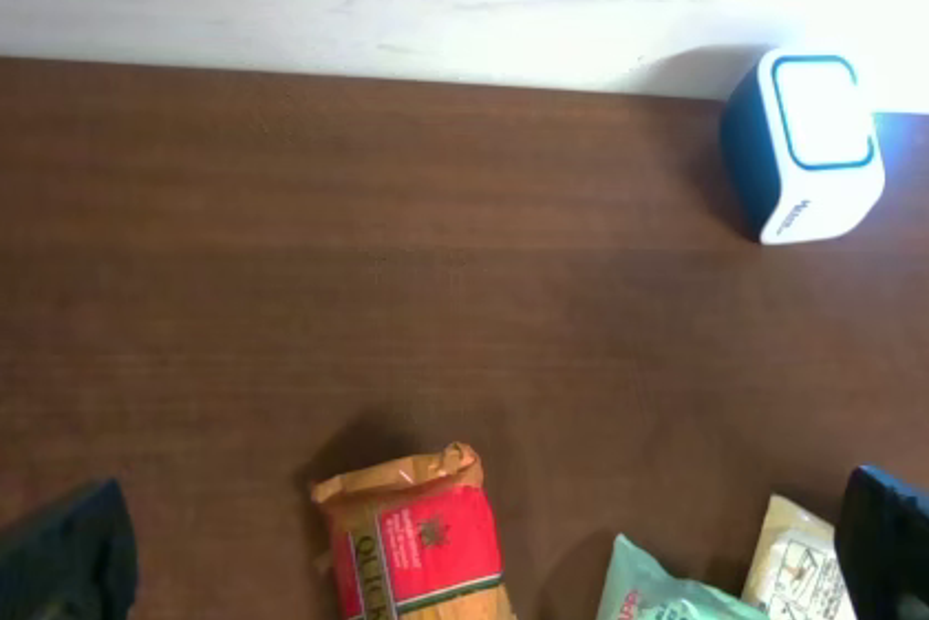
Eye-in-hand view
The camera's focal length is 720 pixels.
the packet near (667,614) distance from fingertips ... 312 millimeters
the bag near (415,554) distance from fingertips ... 266 millimeters
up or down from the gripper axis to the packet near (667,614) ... down
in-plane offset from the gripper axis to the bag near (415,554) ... left: 35 millimeters and down: 201 millimeters
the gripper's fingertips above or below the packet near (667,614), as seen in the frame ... above
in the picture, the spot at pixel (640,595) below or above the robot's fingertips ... below
